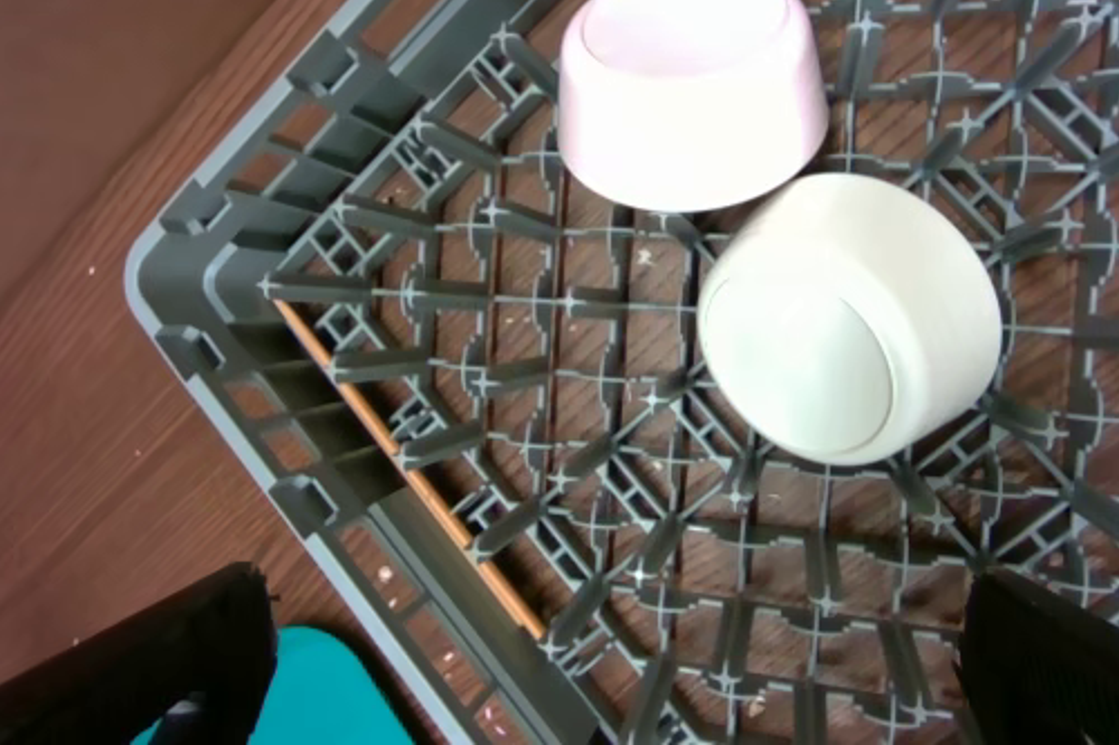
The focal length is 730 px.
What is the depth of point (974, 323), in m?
0.26
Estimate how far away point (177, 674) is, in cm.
7.5
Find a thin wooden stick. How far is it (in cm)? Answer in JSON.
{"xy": [500, 587], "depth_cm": 38.5}
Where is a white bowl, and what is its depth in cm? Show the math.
Location: (849, 307)
Edges: (740, 232), (959, 413)
Apparent size = sqrt((959 - 740)^2 + (413 - 232)^2) = 284 px
Actual size: about 10.4 cm
Depth = focal length * actual size / apparent size = 730 * 10.4 / 284 = 26.7 cm
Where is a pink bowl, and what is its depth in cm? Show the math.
Location: (694, 95)
Edges: (560, 87), (822, 87)
Apparent size = 822 - 560 = 262 px
Actual size: about 10.2 cm
Depth = focal length * actual size / apparent size = 730 * 10.2 / 262 = 28.4 cm
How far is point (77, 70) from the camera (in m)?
0.40
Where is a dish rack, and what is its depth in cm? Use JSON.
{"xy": [638, 580], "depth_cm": 38.4}
